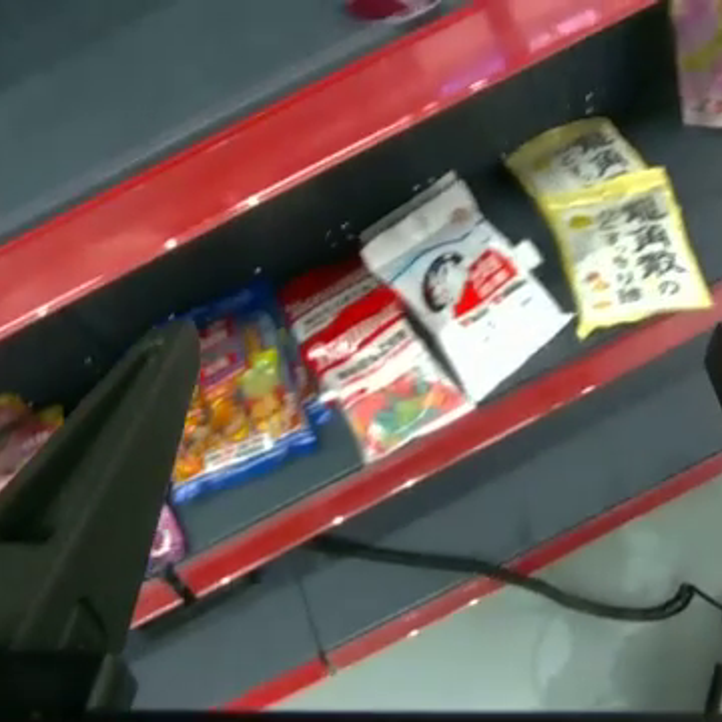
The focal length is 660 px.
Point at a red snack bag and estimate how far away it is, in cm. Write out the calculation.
Location: (384, 382)
Opposite edges: (321, 383), (412, 327)
Size in pixels = sqrt((412 - 321)^2 + (383 - 327)^2) = 107 px
True size: about 11.3 cm
Depth = focal length * true size / size in pixels = 660 * 11.3 / 107 = 69.7 cm
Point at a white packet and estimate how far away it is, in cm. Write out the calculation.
Location: (438, 253)
Opposite edges: (419, 319), (510, 247)
Size in pixels = sqrt((510 - 419)^2 + (319 - 247)^2) = 116 px
True size: about 12.7 cm
Depth = focal length * true size / size in pixels = 660 * 12.7 / 116 = 72.3 cm
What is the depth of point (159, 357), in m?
0.11
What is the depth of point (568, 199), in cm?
75.8
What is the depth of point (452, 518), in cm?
105.0
